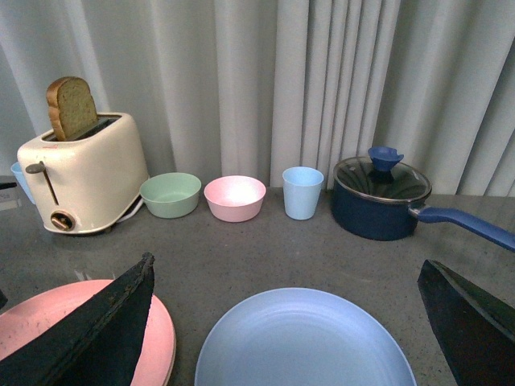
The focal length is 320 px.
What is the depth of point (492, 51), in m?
0.557
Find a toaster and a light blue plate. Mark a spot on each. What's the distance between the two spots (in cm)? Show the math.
Toaster: at (84, 180), depth ≈ 50.5 cm
Light blue plate: at (286, 337), depth ≈ 38.4 cm
Difference across the image ≈ 36.5 cm
Depth difference = 50.5 − 38.4 = 12.1 cm
Distance = √(difference across the image² + depth difference²) = √(36.5² + 12.1²) = 38.5 cm
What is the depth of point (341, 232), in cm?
58.1
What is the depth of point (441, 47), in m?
0.562
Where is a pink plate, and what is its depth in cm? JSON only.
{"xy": [22, 323], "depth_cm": 37.7}
